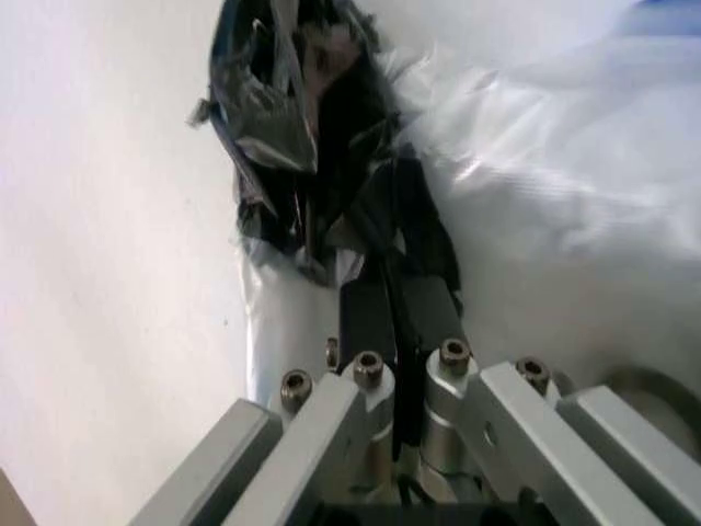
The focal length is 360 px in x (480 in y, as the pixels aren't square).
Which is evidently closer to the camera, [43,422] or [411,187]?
[411,187]

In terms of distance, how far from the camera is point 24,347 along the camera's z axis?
0.409 m

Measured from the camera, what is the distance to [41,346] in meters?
0.387

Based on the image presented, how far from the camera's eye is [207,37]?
18.4 centimetres

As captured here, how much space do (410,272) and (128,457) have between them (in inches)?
15.09

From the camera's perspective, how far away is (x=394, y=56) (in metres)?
0.140

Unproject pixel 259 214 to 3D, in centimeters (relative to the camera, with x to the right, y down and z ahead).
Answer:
(-3.5, -1.5, 14.1)

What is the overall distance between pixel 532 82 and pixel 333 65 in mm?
69

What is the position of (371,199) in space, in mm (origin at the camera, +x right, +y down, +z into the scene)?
(8, -16, 119)

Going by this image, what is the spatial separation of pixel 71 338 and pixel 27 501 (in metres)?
0.432

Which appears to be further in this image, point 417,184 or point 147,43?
point 147,43

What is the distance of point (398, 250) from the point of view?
0.123 m

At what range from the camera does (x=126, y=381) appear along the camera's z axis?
1.061 feet

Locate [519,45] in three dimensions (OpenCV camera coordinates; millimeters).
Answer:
(62, -59, 127)

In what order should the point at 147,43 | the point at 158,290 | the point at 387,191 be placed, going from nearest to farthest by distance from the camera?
1. the point at 387,191
2. the point at 147,43
3. the point at 158,290

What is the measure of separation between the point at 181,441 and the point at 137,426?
64mm

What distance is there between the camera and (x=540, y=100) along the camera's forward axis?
0.391 ft

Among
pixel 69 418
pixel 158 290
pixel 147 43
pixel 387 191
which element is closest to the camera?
pixel 387 191

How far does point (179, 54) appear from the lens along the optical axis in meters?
0.195

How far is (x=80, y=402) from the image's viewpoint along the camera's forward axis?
382 mm

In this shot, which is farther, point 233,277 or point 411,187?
point 233,277

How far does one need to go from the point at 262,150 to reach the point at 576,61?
109mm

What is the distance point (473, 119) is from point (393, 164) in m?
0.030
